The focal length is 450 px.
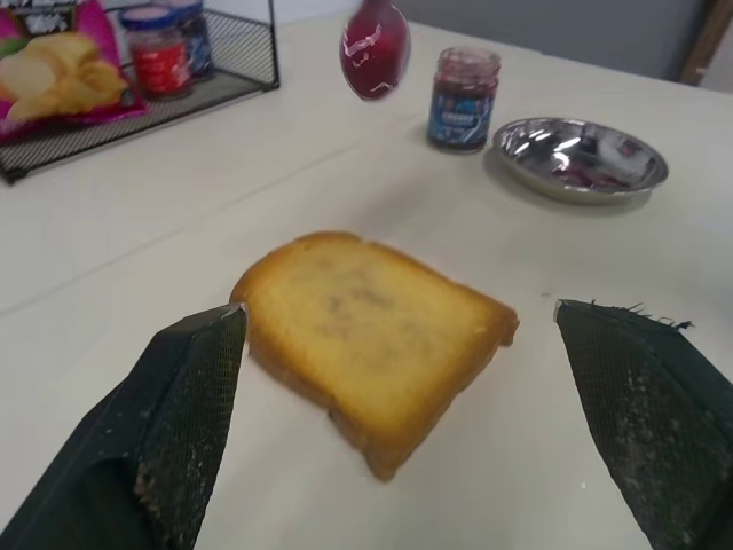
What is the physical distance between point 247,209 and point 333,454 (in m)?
0.212

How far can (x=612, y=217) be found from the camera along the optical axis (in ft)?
1.167

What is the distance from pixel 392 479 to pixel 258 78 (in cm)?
53.3

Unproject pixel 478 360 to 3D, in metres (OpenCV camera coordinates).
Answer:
(0.054, 0.040, 0.215)

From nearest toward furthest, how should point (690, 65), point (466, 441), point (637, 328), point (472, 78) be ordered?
point (637, 328), point (466, 441), point (472, 78), point (690, 65)

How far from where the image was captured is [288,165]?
409 millimetres

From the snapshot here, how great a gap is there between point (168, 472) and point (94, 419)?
0.012m

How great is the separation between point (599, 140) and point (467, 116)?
12.5 centimetres

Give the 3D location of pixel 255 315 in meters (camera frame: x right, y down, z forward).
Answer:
(-0.054, 0.020, 0.227)

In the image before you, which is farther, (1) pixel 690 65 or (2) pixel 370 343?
(1) pixel 690 65

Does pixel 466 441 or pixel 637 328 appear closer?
pixel 637 328

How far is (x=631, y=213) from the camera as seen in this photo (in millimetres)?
361

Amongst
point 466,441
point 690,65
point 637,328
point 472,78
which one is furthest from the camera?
point 690,65

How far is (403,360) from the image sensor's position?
207 millimetres

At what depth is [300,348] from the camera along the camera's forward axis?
210mm

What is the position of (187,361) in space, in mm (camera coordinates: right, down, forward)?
(-27, 13, 70)

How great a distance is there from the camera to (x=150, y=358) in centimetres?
7.1

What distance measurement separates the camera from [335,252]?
0.273m

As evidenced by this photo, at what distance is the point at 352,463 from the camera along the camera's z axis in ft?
0.668

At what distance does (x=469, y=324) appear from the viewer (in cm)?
22.5

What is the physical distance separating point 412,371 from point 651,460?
0.134m

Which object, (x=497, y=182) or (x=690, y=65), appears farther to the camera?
(x=690, y=65)

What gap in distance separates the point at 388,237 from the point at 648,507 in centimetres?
26.7
